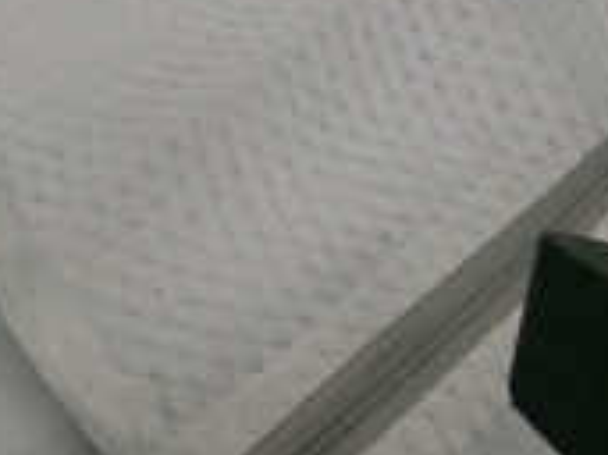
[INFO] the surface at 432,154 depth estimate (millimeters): 177
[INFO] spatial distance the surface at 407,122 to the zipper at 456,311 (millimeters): 47
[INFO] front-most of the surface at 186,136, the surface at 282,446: surface at 282,446
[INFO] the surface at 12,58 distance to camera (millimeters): 174
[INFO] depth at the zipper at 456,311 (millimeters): 157
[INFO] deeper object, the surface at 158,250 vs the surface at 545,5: surface at 545,5
